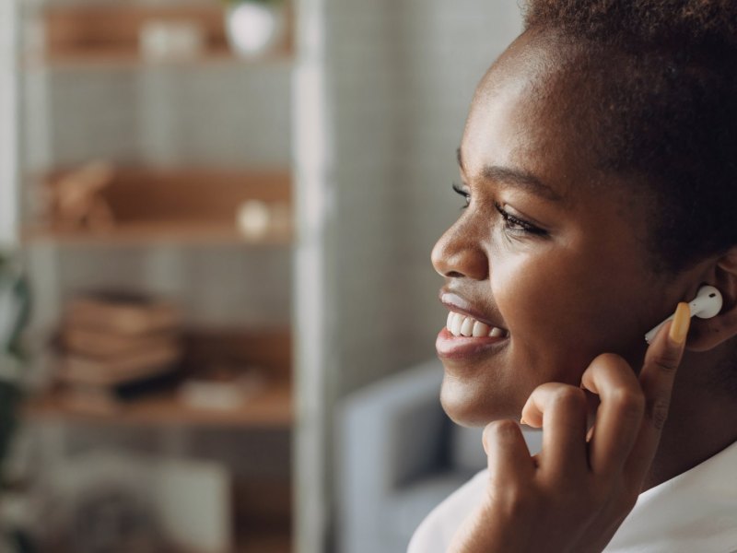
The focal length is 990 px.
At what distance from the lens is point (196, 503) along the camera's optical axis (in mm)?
3094

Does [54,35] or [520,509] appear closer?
[520,509]

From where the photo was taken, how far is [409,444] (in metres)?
2.95

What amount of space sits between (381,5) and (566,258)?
10.2 ft

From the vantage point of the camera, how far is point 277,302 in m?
3.34

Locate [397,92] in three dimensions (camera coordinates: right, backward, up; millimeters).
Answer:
(107, -3664, 678)

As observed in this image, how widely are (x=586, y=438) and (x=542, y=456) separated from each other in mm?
41

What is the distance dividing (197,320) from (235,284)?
0.18 metres

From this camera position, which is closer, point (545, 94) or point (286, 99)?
point (545, 94)

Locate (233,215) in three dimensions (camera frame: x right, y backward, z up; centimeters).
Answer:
(-42, -310, 19)

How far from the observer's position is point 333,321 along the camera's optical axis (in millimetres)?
3400

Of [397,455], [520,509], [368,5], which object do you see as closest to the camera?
[520,509]

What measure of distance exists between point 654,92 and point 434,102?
308 cm

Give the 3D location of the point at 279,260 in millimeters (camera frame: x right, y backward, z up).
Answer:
(-300, -3355, 54)

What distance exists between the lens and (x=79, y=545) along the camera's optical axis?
10.1 ft

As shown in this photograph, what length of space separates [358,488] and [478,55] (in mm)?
1635

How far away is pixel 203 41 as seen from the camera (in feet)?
9.84

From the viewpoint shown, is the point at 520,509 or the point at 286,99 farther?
the point at 286,99

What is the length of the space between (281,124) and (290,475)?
1204 mm

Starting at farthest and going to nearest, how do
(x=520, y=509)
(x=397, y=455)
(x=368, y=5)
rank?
1. (x=368, y=5)
2. (x=397, y=455)
3. (x=520, y=509)

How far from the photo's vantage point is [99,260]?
11.0 feet

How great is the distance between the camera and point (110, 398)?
2.86 metres

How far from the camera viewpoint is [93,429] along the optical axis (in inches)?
135
